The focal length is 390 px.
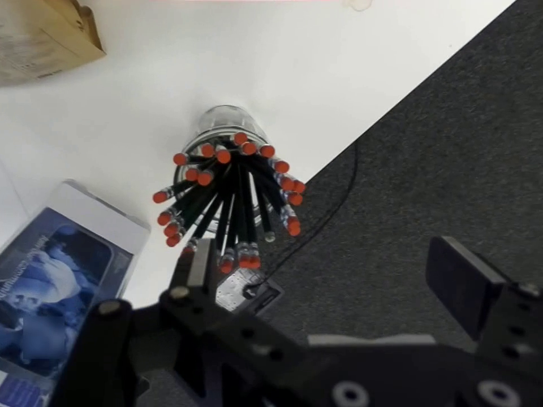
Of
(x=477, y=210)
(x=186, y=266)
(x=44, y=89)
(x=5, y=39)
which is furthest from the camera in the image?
(x=477, y=210)

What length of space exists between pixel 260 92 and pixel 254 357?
1.116 ft

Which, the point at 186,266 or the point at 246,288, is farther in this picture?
the point at 246,288

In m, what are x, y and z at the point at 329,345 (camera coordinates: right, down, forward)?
(0.013, 0.032, 0.088)

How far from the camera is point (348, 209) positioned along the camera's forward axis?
1.307 meters

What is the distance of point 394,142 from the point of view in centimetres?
122.8

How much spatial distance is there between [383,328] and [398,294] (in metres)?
0.167

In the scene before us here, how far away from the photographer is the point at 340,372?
79mm

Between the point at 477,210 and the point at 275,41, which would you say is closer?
the point at 275,41

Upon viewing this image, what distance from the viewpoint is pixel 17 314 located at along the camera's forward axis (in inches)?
11.21

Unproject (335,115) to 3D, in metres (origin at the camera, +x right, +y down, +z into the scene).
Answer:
(0.065, -0.092, 0.408)

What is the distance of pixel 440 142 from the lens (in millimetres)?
1247

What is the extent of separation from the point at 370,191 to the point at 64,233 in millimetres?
1070

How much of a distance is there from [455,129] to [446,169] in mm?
132

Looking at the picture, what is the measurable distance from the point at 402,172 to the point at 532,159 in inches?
16.54

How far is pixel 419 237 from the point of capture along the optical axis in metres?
1.388

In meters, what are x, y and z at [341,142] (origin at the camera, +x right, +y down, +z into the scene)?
(0.075, -0.065, 0.421)

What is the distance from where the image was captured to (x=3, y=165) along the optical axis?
387 millimetres

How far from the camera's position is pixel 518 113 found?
1238mm

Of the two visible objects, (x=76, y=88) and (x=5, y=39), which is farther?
(x=76, y=88)

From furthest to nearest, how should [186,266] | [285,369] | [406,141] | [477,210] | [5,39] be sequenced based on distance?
[477,210], [406,141], [5,39], [186,266], [285,369]

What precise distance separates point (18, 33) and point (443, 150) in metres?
1.229

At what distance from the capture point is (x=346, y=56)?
0.386m
